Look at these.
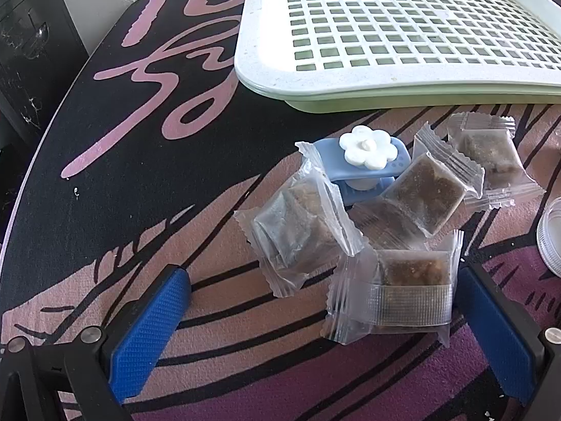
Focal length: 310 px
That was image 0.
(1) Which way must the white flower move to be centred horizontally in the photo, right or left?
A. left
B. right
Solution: A. left
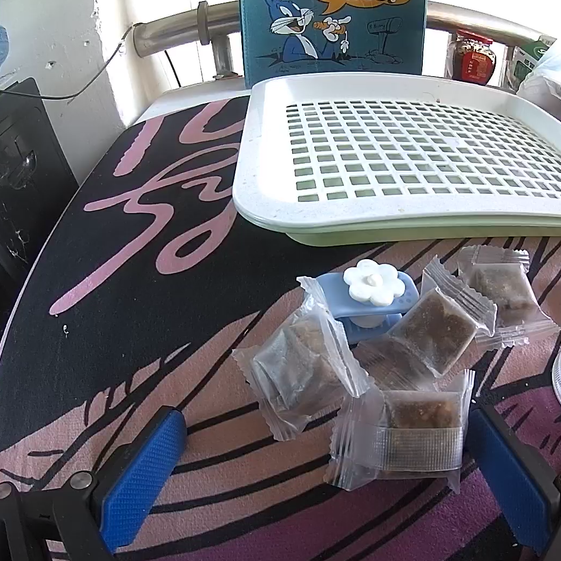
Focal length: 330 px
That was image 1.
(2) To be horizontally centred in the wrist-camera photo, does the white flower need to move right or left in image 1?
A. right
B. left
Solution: B. left
